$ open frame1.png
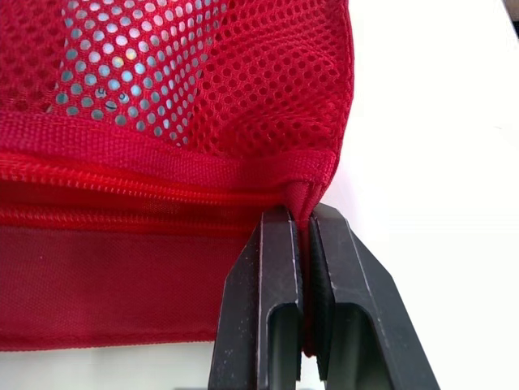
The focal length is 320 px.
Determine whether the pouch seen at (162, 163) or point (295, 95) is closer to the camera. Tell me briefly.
Pretty sure it's the pouch seen at (162, 163).
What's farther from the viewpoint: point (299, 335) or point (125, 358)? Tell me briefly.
Probably point (125, 358).
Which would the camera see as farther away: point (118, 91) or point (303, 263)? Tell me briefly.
Point (118, 91) is more distant.
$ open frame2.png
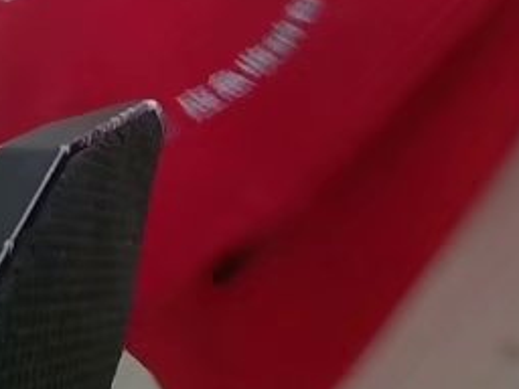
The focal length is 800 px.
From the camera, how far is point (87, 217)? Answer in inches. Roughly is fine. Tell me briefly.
About 3 in from the camera.
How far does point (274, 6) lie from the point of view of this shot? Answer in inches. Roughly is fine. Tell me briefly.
I'd estimate 6 in.
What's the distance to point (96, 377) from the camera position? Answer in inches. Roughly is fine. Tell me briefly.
It's about 3 in away.
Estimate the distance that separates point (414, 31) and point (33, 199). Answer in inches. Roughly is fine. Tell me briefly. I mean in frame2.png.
It's about 3 in.
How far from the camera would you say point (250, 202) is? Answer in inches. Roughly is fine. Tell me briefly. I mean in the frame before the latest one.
Looks like 4 in.
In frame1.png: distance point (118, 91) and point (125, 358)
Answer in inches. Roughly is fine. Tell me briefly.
Looks like 4 in.
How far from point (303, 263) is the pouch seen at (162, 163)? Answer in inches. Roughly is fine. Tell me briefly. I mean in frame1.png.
Looks like 2 in.
